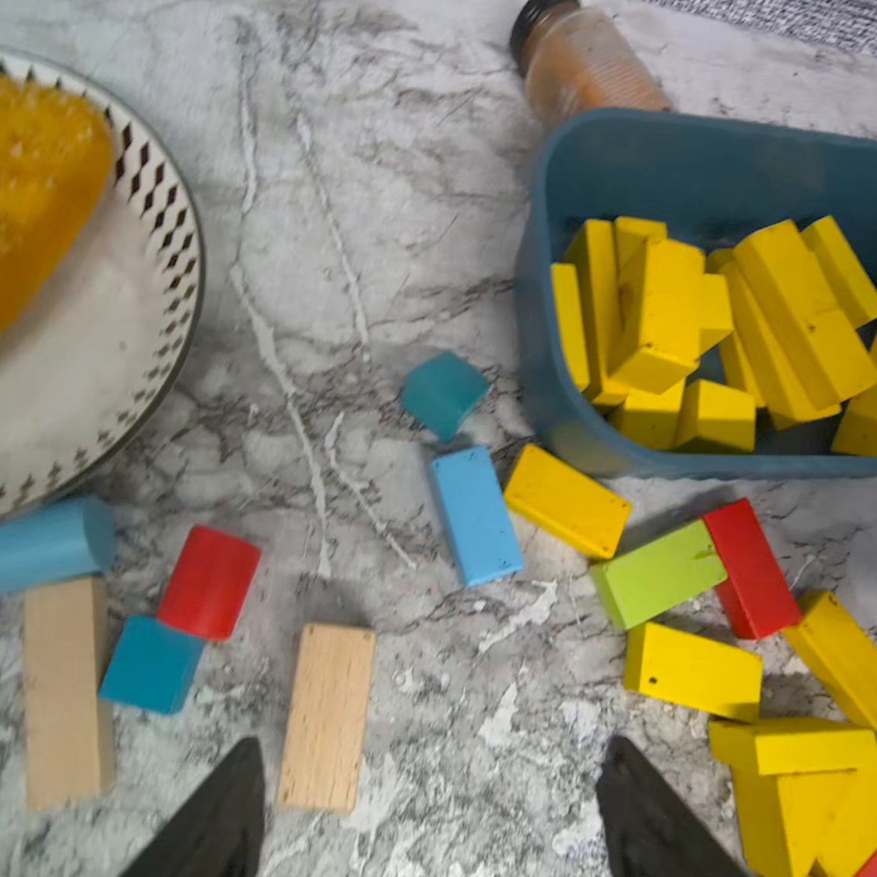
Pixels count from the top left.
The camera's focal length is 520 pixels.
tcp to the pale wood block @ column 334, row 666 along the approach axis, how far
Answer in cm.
7.9

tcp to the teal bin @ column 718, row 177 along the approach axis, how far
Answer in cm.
24.6

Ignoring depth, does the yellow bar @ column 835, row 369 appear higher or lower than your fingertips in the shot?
higher

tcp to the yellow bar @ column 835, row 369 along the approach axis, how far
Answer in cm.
17.5

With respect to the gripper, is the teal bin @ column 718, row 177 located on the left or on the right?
right

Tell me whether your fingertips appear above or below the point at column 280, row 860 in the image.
above

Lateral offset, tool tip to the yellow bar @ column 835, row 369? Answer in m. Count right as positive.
0.195

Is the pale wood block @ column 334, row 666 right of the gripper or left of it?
left

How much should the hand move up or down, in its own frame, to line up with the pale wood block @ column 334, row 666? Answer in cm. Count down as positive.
6.2

